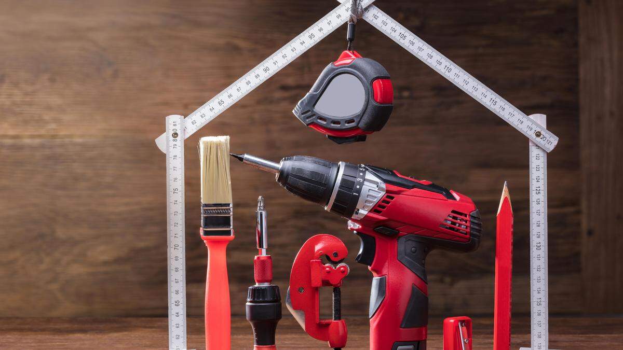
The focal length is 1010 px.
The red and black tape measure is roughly 7.0 centimetres across.
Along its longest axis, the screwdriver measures 13.4 centimetres.
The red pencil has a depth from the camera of 92.2 centimetres.
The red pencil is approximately 1.5 centimetres in width.
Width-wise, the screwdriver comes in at 2.6 centimetres.
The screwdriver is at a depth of 88.7 centimetres.
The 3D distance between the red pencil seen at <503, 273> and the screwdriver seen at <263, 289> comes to 22.0 centimetres.
